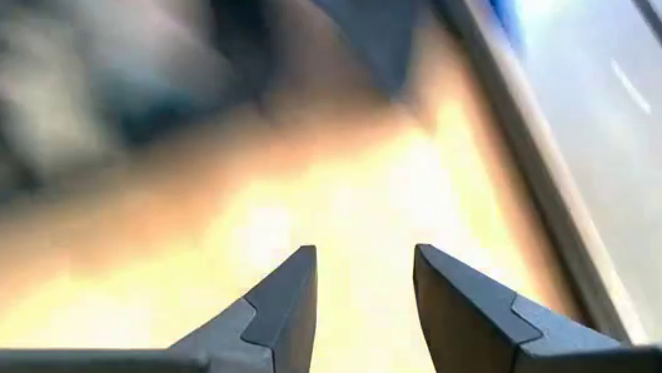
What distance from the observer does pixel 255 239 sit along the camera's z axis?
0.857 feet

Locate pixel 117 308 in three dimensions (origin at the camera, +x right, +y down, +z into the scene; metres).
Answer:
(-0.126, 0.072, 0.235)

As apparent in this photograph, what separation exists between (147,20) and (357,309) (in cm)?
26.0

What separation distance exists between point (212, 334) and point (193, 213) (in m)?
0.212

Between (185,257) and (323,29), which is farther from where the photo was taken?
(323,29)

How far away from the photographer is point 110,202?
255 mm

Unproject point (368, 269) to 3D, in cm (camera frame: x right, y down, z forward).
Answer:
(2.5, 5.5, 26.6)

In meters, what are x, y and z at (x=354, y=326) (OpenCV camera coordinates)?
(0.015, 0.087, 0.252)

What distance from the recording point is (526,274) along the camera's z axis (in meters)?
0.281

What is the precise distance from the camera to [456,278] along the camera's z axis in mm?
82

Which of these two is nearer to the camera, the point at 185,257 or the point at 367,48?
the point at 185,257

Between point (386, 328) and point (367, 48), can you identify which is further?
point (367, 48)

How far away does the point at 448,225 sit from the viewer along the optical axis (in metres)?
0.286

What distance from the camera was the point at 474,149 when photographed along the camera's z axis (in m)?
0.310

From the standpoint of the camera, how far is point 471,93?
1.071ft

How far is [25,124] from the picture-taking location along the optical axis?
263 millimetres

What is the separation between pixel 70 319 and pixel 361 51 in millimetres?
270

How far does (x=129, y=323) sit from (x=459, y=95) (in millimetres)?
282

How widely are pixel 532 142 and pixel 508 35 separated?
96 mm

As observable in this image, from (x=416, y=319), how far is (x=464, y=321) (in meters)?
0.197

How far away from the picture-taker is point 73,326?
22.8 cm
